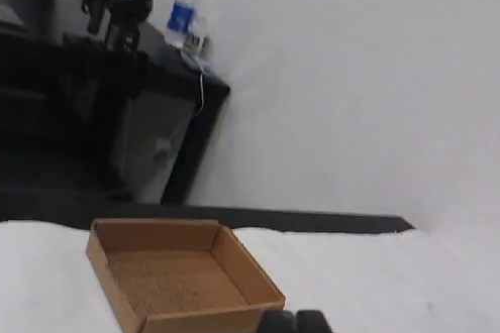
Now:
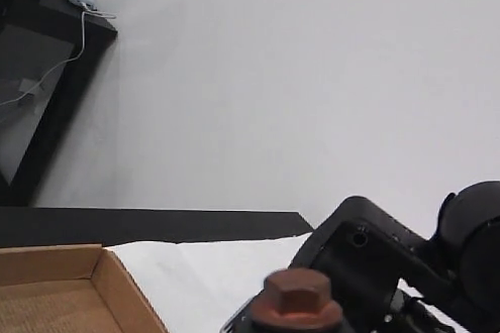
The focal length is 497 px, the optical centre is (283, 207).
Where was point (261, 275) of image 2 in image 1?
[360, 259]
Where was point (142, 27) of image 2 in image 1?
[250, 76]
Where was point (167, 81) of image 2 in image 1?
[273, 117]
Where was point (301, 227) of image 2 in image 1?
[403, 226]
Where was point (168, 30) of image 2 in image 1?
[271, 74]
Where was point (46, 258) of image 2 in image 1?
[175, 229]
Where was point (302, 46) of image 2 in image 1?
[389, 61]
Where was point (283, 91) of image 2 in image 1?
[375, 104]
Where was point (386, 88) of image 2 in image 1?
[473, 81]
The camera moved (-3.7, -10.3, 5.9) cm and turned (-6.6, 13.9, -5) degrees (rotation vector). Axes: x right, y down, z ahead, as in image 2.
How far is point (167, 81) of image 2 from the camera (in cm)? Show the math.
Same point in image 1: (273, 117)
Lens distortion: small
With the camera's turn undone = (273, 117) rotated by (6.6, -13.9, 5) degrees = (158, 46)
Shift in y = 46 - 81 = -35 px
Pixels from centre = 46 - 207 = -161 px
Depth = (focal length * move down - pixels from centre * move ahead) / shift = (497 * (-10.3) - (-161) * 5.9) / (-35) = (-5119.1 - (-949.9)) / (-35) = -4169.2 / (-35) = 119.1 cm
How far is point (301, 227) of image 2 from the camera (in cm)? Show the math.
Same point in image 1: (403, 226)
Lens distortion: small
With the camera's turn undone = (403, 226) rotated by (6.6, -13.9, 5) degrees = (281, 174)
Shift in y = 174 - 227 = -53 px
Pixels from centre = 174 - 207 = -33 px
Depth = (focal length * move down - pixels from centre * move ahead) / shift = (497 * (-10.3) - (-33) * 5.9) / (-53) = (-5119.1 - (-194.7)) / (-53) = -4924.4 / (-53) = 92.9 cm
